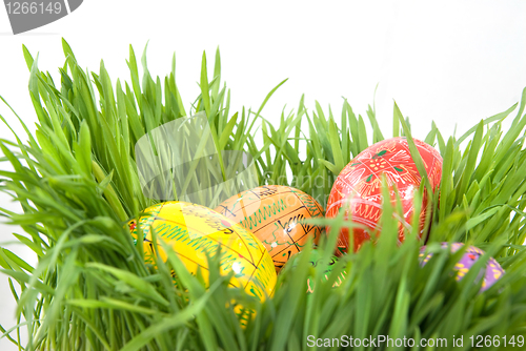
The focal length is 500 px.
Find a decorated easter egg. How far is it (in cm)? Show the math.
Pixel: (205, 241)
Edges: (143, 214), (276, 275)
Size in the image = √((276 − 143)² + (275 − 214)²) = 146 px
Real size ≈ 5.0 cm
Depth = focal length × real size ÷ size in the image = 500 × 5.0 ÷ 146 = 17.1 cm
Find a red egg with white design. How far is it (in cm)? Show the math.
Pixel: (369, 187)
Edges: (327, 231), (430, 146)
Size in the image = √((430 − 327)² + (231 − 146)²) = 134 px
Real size ≈ 5.3 cm
Depth = focal length × real size ÷ size in the image = 500 × 5.3 ÷ 134 = 19.8 cm
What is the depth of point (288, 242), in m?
0.21
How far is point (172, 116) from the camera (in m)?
0.23
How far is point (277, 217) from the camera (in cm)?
21.0
